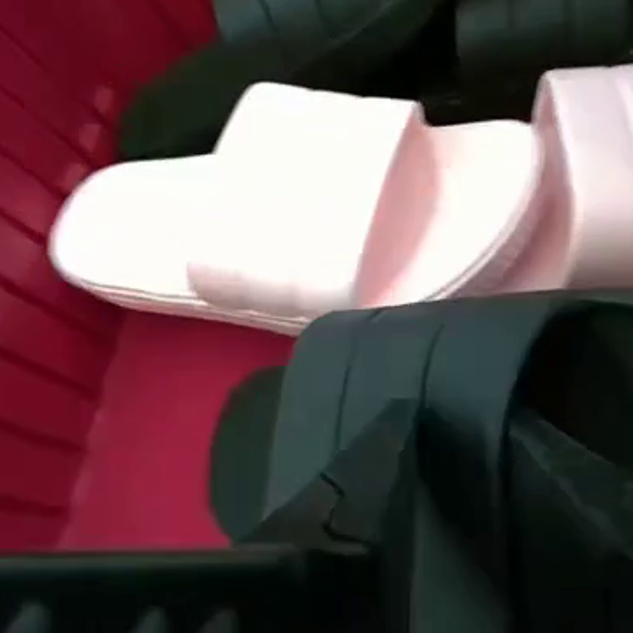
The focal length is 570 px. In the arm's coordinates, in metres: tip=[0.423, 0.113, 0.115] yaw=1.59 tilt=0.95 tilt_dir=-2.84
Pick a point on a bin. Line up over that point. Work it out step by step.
Bin: at (25, 401)
Spot straight below the gripper: (447, 421)
Offset right in the image ≈ -0.222 m
Offset up in the image ≈ 0.065 m
Image right, in the arm's axes = (cos(yaw), sin(yaw)) = (cos(1.59), sin(1.59)) = (-0.019, 1.000)
Image up, in the arm's axes = (-sin(yaw), cos(yaw)) = (-1.000, -0.019)
Move = offset right × image right + offset up × image up = -0.222 × (-0.019, 1.000) + 0.065 × (-1.000, -0.019) = (-0.061, -0.223) m
Target = tip + move = (0.423, 0.113) + (-0.061, -0.223) = (0.362, -0.110) m
Distance to move = √((-0.061)² + (-0.223)²) = 0.231 m
Lined up already (within 0.02 m)? 0.231 ≥ 0.02, so no
